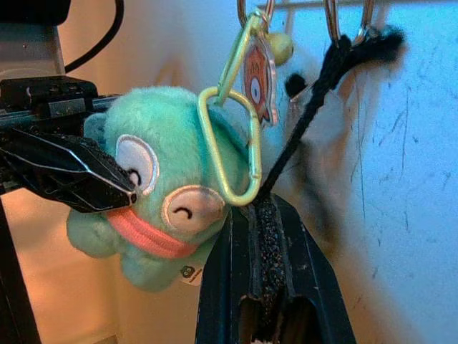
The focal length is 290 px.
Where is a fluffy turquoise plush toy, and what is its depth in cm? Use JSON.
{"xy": [150, 130], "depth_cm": 10.3}
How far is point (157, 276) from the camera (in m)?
0.129
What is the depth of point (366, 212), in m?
0.101
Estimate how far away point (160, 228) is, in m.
0.112
